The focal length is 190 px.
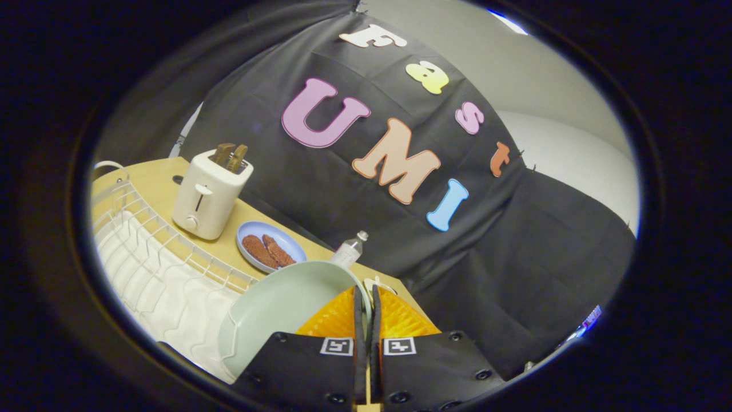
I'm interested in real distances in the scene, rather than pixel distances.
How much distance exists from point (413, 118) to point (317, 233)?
77.9 cm

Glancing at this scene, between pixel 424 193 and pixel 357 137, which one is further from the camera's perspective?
pixel 424 193

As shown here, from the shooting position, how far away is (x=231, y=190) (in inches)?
12.26

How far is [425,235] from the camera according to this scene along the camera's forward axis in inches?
38.82

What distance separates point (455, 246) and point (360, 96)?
1100mm

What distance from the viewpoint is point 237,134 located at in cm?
58.5

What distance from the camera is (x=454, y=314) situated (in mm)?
937

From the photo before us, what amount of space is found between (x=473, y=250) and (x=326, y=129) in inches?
48.52

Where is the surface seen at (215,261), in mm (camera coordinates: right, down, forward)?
(-273, 98, 238)

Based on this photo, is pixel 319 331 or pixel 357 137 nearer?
pixel 319 331

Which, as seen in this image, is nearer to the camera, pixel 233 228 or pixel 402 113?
pixel 233 228

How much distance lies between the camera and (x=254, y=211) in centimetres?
61.5

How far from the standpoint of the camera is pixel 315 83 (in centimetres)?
61.1

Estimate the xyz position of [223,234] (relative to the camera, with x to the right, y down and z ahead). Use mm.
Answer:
(-395, 65, 392)

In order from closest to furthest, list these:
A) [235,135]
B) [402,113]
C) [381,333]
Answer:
[381,333] < [235,135] < [402,113]

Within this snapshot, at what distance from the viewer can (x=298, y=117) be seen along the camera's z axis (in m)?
0.648

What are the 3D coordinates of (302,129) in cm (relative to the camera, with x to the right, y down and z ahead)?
(-27.8, -40.1, 67.0)

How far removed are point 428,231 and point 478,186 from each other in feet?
1.615

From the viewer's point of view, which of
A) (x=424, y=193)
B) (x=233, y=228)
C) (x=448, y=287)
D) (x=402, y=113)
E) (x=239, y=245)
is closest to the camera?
(x=239, y=245)

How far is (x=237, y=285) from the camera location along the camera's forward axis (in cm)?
28.4

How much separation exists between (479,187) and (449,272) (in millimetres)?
679

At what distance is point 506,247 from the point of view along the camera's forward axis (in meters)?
1.006

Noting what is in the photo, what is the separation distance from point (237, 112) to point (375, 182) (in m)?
0.754
